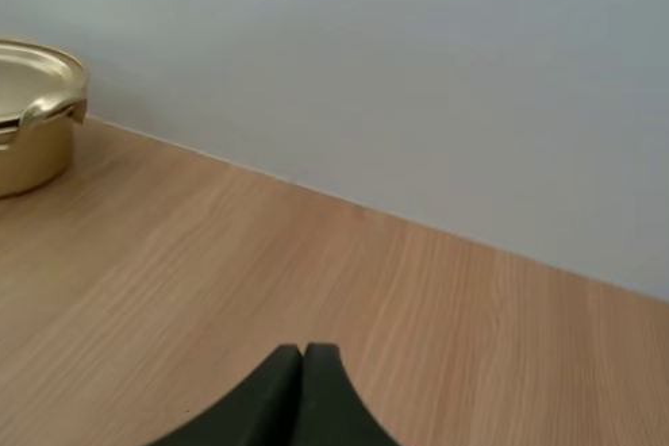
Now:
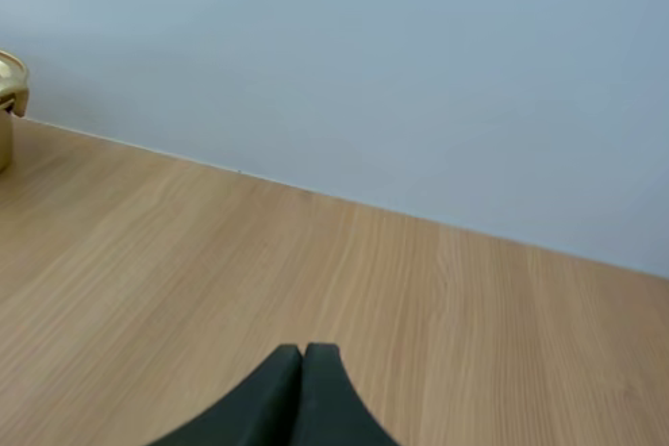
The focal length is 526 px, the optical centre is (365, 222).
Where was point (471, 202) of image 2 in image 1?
[531, 229]
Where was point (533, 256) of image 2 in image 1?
[595, 292]
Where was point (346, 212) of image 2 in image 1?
[399, 232]
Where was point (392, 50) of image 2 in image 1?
[458, 68]
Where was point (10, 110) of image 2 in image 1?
[70, 116]
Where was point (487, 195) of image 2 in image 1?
[549, 224]
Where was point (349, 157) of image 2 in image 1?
[405, 175]
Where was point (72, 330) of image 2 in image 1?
[117, 354]
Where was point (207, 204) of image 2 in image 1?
[257, 218]
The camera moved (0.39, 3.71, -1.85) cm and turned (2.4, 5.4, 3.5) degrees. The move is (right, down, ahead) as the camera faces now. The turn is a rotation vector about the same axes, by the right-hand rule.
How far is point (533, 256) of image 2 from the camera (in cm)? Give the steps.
Same point in image 1: (595, 292)
Lens distortion: small
Corrected for the turn = (595, 292) rotated by (-2.4, -5.4, -3.5) degrees = (544, 299)
Parallax in y = 299 - 256 = 43 px
Pixels from centre = 299 - 222 = 77 px
Depth = (focal length * move down - pixels from centre * move ahead) / parallax = (526 * 3.71 - 77 * (-1.85)) / 43 = (1951.46 - (-142.45)) / 43 = 2093.91 / 43 = 48.7 cm
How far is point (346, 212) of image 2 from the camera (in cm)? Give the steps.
Same point in image 1: (399, 232)
Lens distortion: small
Corrected for the turn = (399, 232) rotated by (-2.4, -5.4, -3.5) degrees = (351, 253)
Parallax in y = 253 - 212 = 41 px
Pixels from centre = 253 - 222 = 31 px
Depth = (focal length * move down - pixels from centre * move ahead) / parallax = (526 * 3.71 - 31 * (-1.85)) / 41 = (1951.46 - (-57.35)) / 41 = 2008.81 / 41 = 49.0 cm
